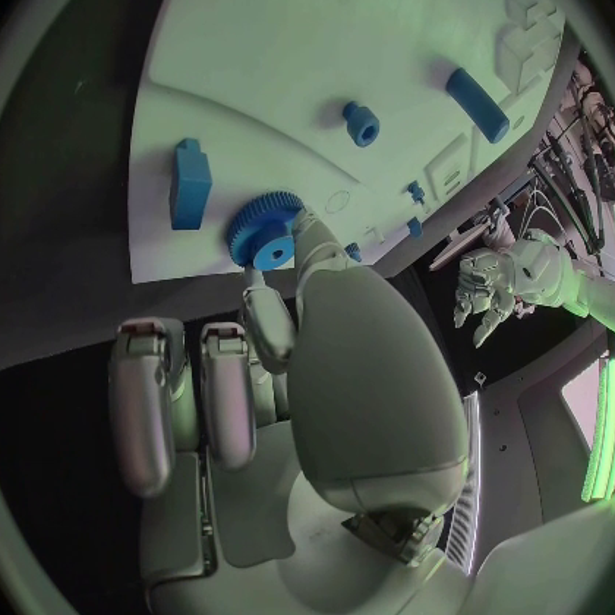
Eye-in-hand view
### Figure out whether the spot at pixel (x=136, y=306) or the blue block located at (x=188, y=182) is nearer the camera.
blue block located at (x=188, y=182)

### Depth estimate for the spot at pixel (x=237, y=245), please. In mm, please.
118

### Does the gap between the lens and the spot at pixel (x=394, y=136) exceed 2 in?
Yep.

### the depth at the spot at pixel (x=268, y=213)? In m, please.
0.112

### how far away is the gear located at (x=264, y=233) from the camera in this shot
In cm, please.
11.8

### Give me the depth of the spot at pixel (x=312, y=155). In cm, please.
10.1

